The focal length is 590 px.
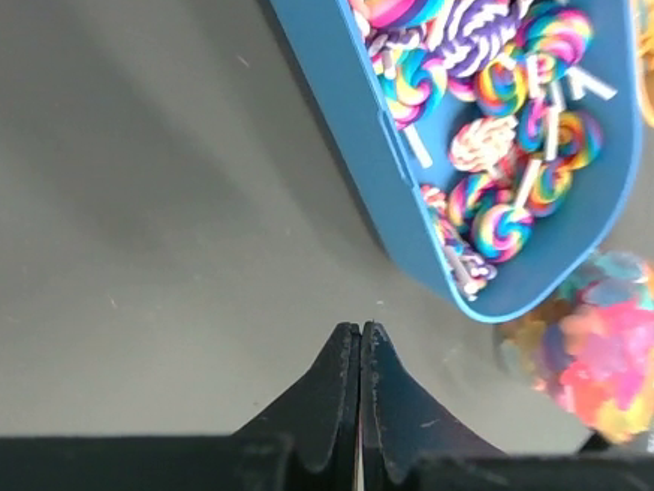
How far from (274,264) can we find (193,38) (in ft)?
0.248

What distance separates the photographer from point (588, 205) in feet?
0.753

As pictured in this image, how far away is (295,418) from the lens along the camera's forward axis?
0.086 meters

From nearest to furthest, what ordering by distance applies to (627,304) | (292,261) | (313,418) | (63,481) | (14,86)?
(63,481)
(313,418)
(14,86)
(292,261)
(627,304)

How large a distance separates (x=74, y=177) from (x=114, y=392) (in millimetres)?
70

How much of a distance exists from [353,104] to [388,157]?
0.67 inches

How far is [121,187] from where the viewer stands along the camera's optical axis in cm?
16.3

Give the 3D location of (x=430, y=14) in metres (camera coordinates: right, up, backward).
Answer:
(0.024, 0.055, -0.138)

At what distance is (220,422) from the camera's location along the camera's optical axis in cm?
21.1

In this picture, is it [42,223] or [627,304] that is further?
[627,304]

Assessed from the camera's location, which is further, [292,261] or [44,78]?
[292,261]

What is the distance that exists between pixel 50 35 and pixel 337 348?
0.326 ft

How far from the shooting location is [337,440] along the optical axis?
0.075 m

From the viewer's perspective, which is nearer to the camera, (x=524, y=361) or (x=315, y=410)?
(x=315, y=410)

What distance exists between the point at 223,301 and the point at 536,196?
0.411ft

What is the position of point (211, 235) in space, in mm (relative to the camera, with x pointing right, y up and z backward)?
(-35, 3, -183)

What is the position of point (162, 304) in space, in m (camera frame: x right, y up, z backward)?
(-0.051, -0.018, -0.182)

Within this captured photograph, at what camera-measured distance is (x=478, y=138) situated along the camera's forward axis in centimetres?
20.9

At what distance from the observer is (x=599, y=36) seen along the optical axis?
197 mm

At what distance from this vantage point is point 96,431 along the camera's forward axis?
0.608 feet

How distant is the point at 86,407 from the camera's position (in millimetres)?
180

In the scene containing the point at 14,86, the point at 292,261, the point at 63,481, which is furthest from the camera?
the point at 292,261

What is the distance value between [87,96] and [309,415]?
0.347 ft
